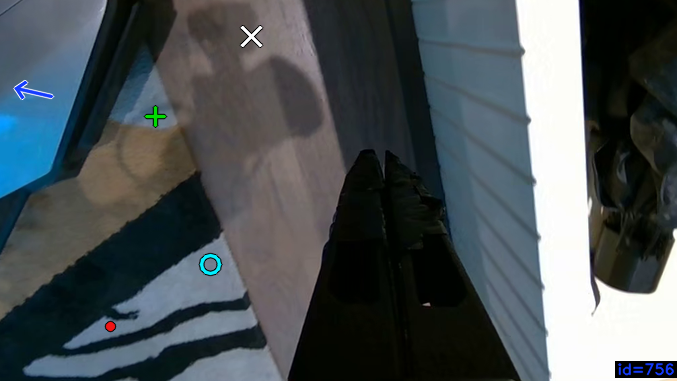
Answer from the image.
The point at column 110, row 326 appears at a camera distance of 25 inches.
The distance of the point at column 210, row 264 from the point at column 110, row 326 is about 7 inches.
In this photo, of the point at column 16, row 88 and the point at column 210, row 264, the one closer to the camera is the point at column 16, row 88.
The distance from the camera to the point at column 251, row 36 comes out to 20 inches.
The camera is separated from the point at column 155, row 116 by 21 inches.
